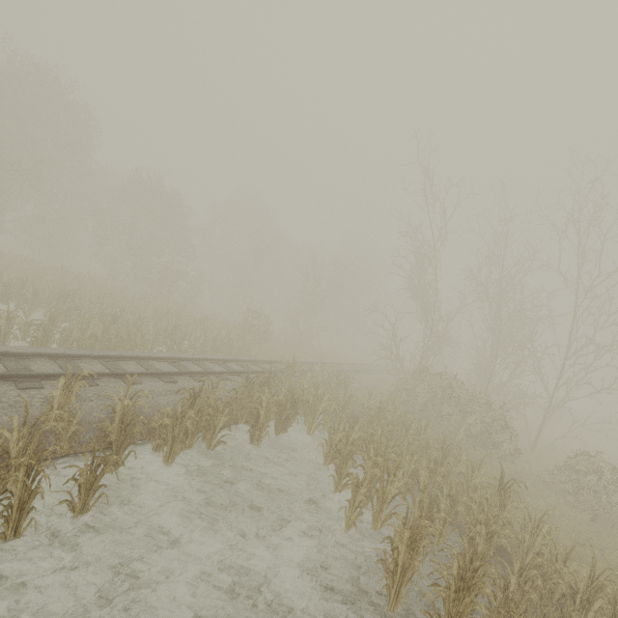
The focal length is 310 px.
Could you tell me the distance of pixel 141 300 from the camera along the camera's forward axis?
68.7 feet

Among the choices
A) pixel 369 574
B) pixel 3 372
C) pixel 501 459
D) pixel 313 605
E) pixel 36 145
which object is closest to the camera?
pixel 313 605

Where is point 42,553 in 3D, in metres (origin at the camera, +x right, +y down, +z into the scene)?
(-4.05, 3.73, 4.71)

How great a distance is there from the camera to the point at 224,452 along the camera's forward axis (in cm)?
882

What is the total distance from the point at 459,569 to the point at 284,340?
26409mm

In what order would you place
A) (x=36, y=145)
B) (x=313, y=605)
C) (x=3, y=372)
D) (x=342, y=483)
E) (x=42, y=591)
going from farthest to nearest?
(x=36, y=145), (x=342, y=483), (x=3, y=372), (x=313, y=605), (x=42, y=591)

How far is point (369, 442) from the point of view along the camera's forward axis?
10.4m

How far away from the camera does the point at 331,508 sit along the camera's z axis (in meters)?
7.74

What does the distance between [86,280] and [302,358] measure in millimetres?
17138

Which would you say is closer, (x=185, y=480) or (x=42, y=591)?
(x=42, y=591)

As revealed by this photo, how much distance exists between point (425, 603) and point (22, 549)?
6.84m

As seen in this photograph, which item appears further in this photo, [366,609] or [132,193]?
[132,193]

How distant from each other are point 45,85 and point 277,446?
3009 centimetres

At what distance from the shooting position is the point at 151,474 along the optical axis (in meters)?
7.08

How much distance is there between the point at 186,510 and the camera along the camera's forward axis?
635 centimetres

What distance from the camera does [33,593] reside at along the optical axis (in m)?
4.18

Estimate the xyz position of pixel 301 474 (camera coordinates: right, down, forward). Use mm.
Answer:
(-207, 4740, 8844)

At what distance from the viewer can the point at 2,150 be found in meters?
22.9

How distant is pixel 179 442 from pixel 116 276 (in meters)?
26.3

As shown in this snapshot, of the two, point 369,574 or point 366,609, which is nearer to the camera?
point 366,609

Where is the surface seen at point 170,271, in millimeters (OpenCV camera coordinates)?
(-11736, -3149, 26172)
